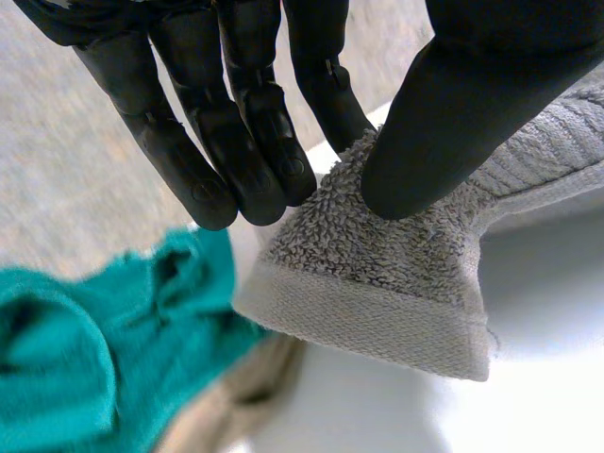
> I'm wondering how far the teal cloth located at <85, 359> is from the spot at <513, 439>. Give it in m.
0.216 metres
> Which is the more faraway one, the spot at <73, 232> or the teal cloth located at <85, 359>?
the spot at <73, 232>
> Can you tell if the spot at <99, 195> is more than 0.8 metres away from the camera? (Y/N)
N
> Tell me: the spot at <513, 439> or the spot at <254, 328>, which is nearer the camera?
the spot at <513, 439>
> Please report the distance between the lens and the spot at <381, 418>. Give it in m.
0.161 metres
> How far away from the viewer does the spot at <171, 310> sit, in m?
0.233 metres
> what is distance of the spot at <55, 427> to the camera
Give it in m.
0.190 metres
